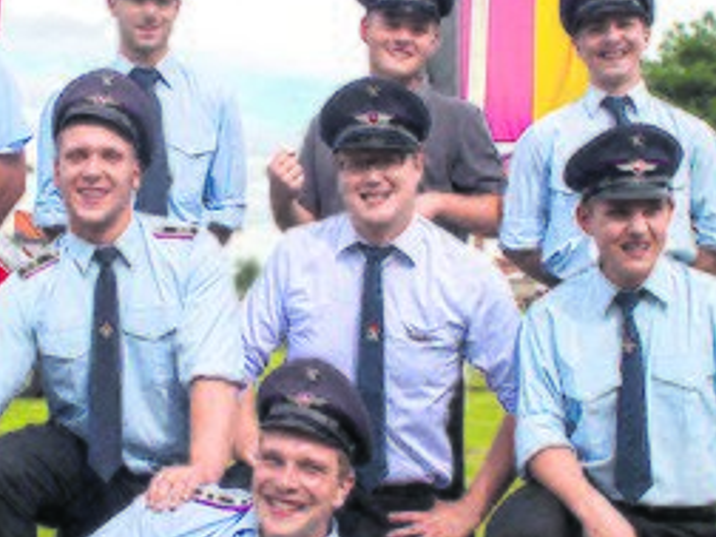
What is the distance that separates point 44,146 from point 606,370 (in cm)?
168

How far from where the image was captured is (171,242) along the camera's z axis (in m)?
3.92

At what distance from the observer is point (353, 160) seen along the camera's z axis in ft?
13.3

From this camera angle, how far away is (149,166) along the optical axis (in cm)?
424

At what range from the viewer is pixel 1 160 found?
4.95m

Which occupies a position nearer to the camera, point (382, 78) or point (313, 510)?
point (313, 510)

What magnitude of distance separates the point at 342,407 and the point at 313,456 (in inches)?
4.4

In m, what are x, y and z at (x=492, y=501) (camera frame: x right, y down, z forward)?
(0.32, 0.55, 4.00)

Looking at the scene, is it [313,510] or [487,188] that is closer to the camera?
[313,510]

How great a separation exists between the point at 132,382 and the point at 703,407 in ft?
4.31

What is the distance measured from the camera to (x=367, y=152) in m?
4.03

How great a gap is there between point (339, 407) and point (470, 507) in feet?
2.60

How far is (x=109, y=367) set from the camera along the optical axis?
3.81m

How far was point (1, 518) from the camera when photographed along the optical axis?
12.4 ft

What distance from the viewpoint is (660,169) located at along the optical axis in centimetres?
384

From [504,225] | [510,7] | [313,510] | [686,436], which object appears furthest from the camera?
[510,7]

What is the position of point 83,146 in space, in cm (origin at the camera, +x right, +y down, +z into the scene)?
(-61, -28, 371)

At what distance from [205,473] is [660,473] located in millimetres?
1078

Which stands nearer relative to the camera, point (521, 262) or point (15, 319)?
point (15, 319)

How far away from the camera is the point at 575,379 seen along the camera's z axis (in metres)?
3.92

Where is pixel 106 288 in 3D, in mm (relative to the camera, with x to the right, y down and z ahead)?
(-579, 46, 3819)

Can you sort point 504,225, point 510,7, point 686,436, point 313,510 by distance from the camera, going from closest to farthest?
point 313,510 → point 686,436 → point 504,225 → point 510,7

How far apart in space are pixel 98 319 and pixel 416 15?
1374 millimetres
